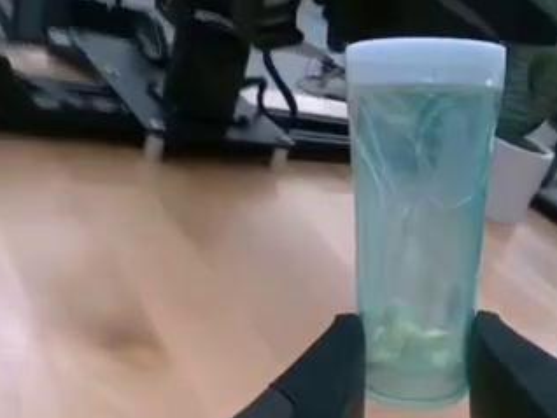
Jaw opening for the small pale whitish-green medicine bottle?
(1) 23 mm (2) 49 mm
=> (1)
What is the longest dimension of the small pale whitish-green medicine bottle?
(1) 138 mm (2) 63 mm
=> (2)
